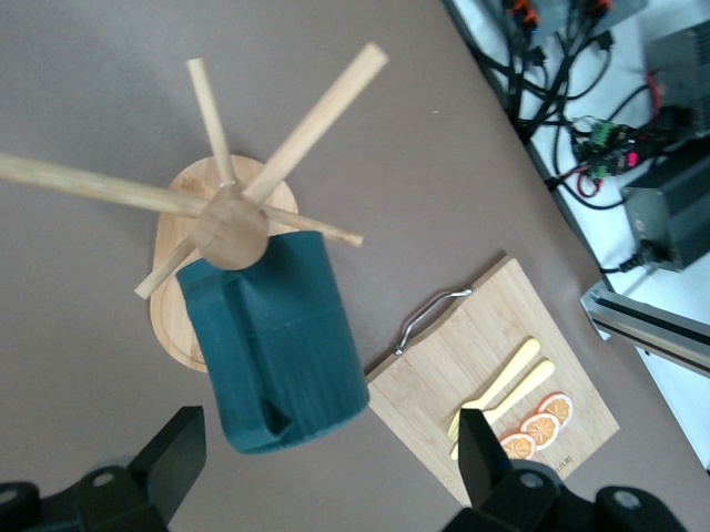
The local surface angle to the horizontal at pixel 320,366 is 33 degrees.
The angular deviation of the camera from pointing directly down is 19 degrees.
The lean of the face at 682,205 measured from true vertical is 89 degrees.
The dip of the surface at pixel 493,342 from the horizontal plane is 1 degree.
